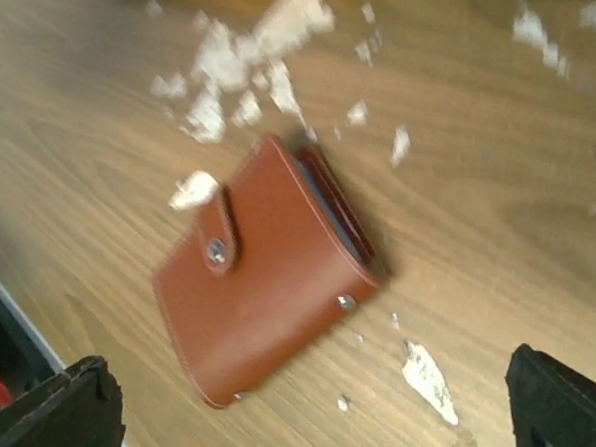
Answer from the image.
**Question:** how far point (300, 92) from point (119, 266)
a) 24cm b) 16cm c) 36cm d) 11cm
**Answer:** b

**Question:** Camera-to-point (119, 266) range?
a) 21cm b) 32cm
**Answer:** b

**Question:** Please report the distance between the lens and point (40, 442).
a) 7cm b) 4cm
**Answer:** a

